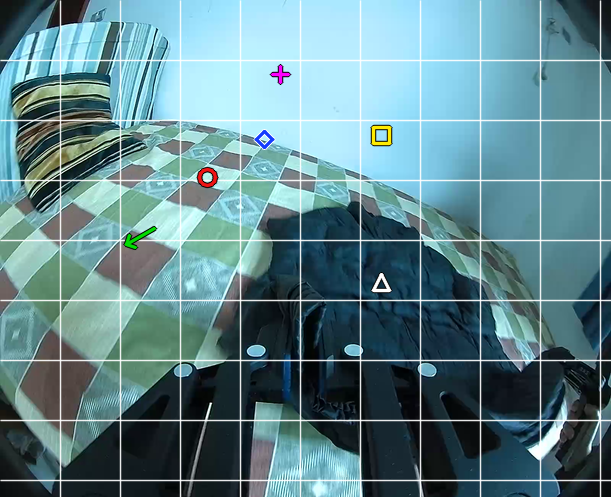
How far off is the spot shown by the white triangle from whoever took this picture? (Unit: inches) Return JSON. {"answer_in": 14.1}
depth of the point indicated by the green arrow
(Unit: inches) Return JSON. {"answer_in": 11.4}
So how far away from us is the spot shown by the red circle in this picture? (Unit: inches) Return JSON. {"answer_in": 20.1}
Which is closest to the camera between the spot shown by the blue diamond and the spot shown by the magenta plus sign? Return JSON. {"answer": "spot shown by the magenta plus sign"}
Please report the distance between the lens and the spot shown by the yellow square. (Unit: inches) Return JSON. {"answer_in": 30.0}
